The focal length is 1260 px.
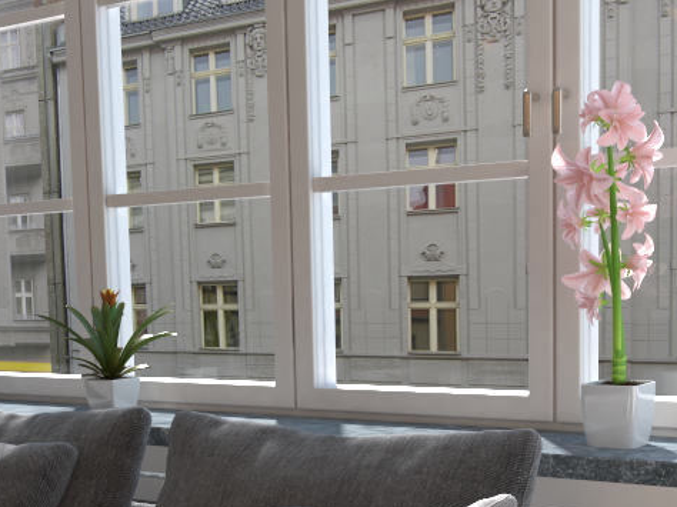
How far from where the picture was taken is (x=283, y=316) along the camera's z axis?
3.12m

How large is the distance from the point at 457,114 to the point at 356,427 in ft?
194

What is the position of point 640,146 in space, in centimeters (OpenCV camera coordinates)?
(56, -20, 245)

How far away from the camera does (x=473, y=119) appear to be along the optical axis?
200 feet

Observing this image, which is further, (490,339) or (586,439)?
(490,339)

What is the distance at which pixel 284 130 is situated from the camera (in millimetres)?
3115

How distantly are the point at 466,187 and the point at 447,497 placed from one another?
59295mm

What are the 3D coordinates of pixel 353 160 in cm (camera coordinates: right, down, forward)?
(71, -447, 6337)

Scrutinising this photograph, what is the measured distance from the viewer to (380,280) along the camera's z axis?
206 ft

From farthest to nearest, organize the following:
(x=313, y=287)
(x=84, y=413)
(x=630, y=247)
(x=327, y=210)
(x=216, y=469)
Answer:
1. (x=630, y=247)
2. (x=327, y=210)
3. (x=313, y=287)
4. (x=84, y=413)
5. (x=216, y=469)

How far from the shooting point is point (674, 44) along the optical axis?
56644mm

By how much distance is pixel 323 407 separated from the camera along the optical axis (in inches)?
120

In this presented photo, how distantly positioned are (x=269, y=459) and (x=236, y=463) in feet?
0.23

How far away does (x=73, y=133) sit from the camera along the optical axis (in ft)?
11.6

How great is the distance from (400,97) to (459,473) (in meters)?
60.8

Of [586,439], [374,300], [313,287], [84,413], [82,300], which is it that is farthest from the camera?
[374,300]

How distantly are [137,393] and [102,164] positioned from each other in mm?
652

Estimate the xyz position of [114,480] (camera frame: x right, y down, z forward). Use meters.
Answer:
(-0.47, 0.48, 2.61)

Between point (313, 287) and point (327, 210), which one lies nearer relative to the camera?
point (313, 287)

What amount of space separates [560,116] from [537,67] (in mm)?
141

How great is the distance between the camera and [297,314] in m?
3.09

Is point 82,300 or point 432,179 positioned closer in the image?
point 432,179

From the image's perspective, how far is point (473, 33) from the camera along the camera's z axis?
6080 cm
